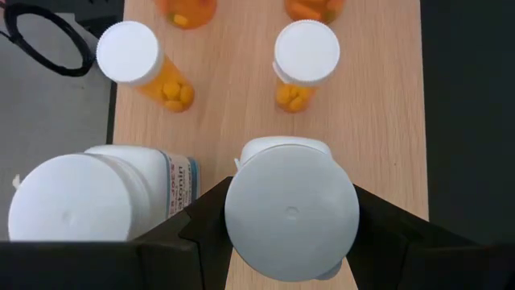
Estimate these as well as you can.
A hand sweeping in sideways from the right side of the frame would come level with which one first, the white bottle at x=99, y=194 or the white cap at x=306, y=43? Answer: The white cap.
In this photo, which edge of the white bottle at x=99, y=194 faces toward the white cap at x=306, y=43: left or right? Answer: Right.
